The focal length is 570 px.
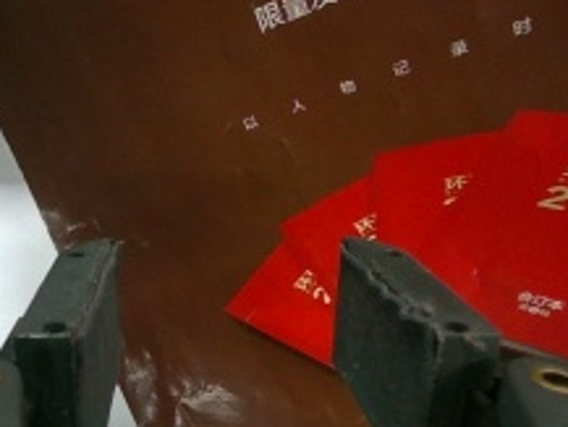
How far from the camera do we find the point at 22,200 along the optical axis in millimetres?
249

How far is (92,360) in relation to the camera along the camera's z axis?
0.238ft

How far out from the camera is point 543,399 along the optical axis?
69mm

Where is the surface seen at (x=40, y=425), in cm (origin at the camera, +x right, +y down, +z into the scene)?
(-3.0, 2.7, 6.6)

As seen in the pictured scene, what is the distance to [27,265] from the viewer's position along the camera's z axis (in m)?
0.227

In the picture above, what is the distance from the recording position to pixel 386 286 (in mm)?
90

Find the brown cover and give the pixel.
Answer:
[414, 111]

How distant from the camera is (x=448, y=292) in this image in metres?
0.088

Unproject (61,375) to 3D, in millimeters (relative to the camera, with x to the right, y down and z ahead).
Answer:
(-27, 20, 65)

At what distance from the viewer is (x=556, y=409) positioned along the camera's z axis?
0.067 metres

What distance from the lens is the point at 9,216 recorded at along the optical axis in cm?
24.1
